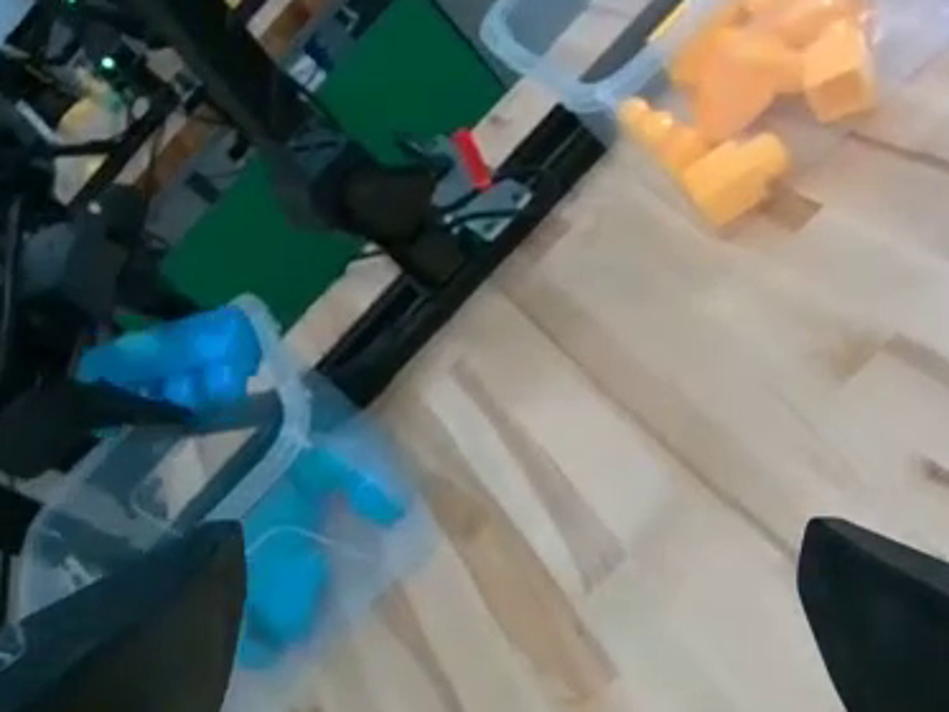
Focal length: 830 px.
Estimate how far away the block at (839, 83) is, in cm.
51.3
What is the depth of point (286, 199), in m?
0.58
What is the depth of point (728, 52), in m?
0.53
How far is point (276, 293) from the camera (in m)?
1.64
